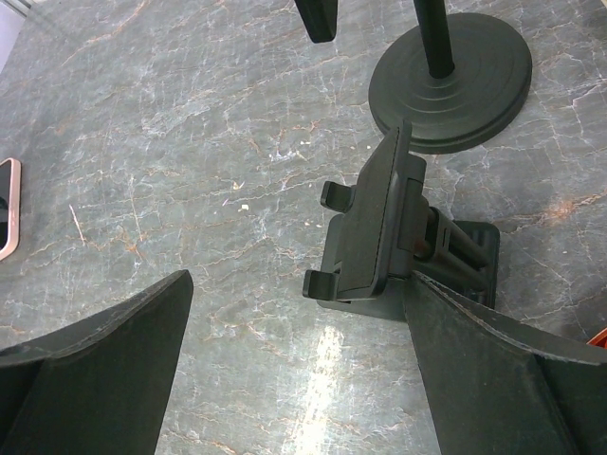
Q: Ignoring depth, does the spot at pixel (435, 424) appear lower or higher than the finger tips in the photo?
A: lower
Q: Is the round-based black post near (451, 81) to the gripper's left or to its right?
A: right
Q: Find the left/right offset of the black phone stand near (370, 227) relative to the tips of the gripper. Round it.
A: right by 3 cm
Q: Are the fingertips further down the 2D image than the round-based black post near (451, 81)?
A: yes
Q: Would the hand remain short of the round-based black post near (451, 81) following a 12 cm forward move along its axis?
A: yes
